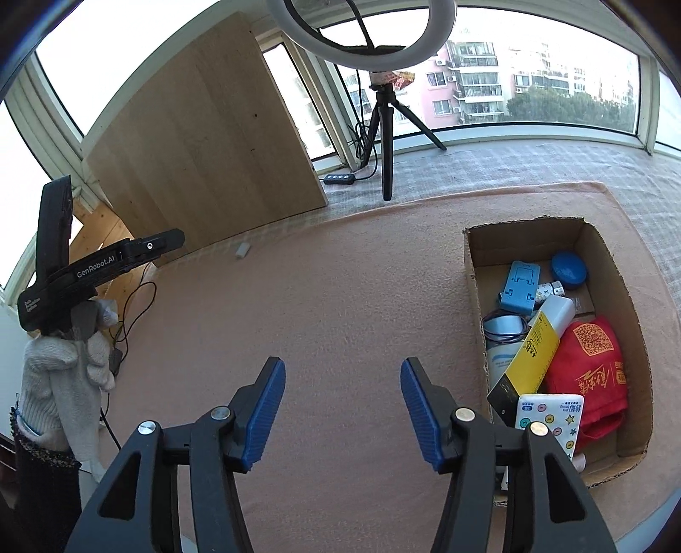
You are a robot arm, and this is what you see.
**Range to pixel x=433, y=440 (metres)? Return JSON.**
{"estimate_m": 0.069}

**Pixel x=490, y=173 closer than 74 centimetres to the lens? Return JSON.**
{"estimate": true}

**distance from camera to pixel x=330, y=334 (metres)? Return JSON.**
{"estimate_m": 0.312}

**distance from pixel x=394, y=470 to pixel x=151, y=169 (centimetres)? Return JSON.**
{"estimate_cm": 66.7}

